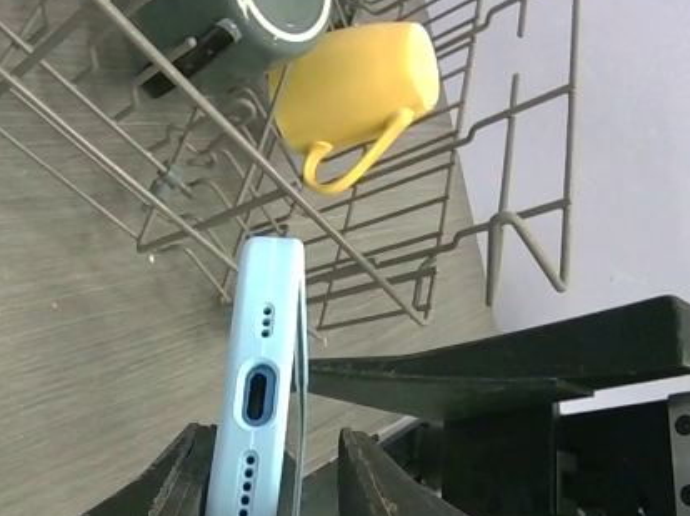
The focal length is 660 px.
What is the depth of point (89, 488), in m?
0.381
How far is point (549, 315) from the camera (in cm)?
82.3
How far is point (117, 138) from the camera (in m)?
0.422
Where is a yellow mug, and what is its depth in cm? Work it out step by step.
Position in the image: (365, 80)
Opposite edges: (289, 144), (433, 45)
Size in the image = sqrt((433 - 289)^2 + (144 - 45)^2) = 175 px
Physical size ≈ 11.9 cm
Distance = focal length * physical size / size in the image = 660 * 11.9 / 175 = 44.9 cm
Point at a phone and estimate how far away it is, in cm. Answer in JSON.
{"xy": [269, 325], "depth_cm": 12.1}
